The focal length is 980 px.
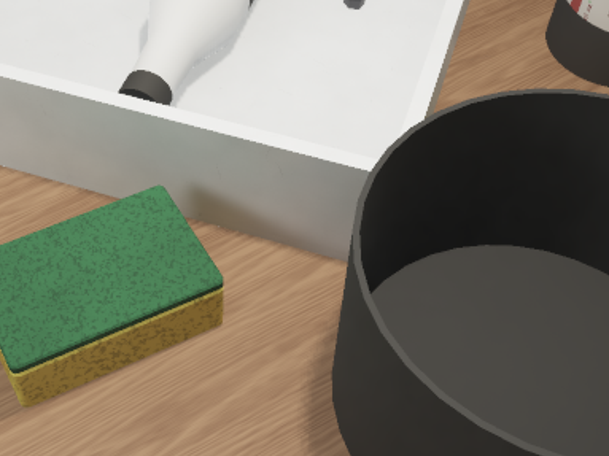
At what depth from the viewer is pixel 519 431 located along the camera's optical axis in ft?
1.60

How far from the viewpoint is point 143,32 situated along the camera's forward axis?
0.66m

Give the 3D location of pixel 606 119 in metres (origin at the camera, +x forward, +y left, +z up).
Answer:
(0.488, -0.143, 0.051)

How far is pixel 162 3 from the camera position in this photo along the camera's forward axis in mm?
602

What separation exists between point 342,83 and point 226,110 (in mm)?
79

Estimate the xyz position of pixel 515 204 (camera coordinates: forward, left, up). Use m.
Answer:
(0.536, -0.112, 0.012)

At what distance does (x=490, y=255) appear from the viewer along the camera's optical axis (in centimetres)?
55.7

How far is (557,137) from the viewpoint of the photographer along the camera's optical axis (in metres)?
0.50

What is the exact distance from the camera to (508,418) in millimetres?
491

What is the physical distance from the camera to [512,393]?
50.0 centimetres

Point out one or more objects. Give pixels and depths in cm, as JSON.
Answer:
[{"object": "pot", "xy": [577, 331], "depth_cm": 52.8}, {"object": "sponge", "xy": [94, 293], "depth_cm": 47.5}]

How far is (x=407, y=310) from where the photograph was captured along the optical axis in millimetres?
528
